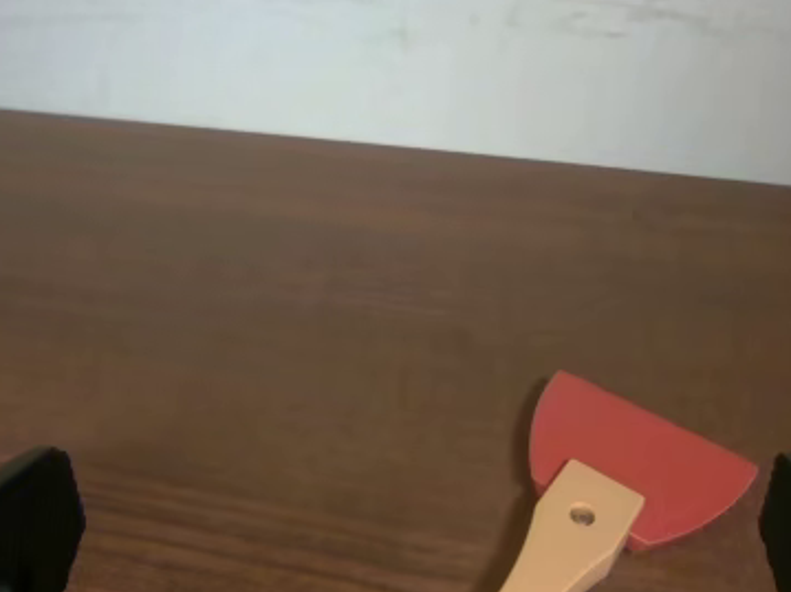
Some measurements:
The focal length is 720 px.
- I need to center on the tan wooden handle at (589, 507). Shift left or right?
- Hmm, right.
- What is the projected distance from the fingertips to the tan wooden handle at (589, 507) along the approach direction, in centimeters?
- 14.1 centimeters from the fingertips.
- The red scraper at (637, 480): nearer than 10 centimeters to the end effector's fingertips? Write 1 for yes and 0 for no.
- 0
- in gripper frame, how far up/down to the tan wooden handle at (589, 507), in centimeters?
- It's 15.2 centimeters down.
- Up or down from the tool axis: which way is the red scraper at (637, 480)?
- It's down.
